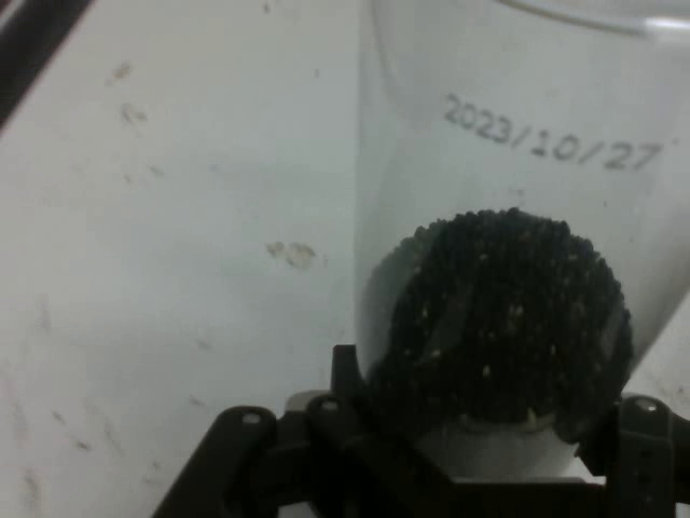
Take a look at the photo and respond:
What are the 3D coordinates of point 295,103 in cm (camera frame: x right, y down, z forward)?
(-2.6, -8.1, 34.0)

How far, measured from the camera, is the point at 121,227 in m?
0.284

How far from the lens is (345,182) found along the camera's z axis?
0.303 meters

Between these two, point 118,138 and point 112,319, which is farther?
point 118,138

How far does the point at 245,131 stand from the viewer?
1.068 feet

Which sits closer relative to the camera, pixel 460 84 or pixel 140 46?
pixel 460 84

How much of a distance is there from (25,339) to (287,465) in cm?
16.3

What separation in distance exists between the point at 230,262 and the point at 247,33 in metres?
0.170

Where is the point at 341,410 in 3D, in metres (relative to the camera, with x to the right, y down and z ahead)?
(-0.001, 0.031, 0.132)

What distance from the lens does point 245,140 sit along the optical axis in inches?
12.63

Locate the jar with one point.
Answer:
(519, 140)

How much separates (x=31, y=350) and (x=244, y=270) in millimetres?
84

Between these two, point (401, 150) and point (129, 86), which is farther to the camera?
point (129, 86)

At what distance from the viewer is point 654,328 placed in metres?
0.262

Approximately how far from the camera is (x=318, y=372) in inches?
9.44

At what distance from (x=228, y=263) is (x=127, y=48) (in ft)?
0.559

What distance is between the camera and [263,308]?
258 mm

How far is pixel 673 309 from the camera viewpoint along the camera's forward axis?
26.8 cm
